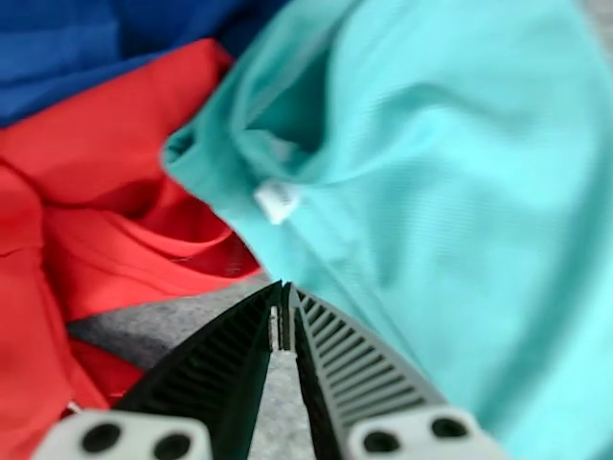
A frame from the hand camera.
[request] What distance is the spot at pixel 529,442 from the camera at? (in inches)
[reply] 7.5
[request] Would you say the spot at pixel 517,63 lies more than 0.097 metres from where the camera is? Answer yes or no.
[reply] yes
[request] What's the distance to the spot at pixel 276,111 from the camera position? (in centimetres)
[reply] 13.5
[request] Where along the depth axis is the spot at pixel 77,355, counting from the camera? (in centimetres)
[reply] 16.3
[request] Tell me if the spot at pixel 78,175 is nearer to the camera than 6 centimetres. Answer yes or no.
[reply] no
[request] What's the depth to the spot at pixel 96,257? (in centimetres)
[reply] 13.7
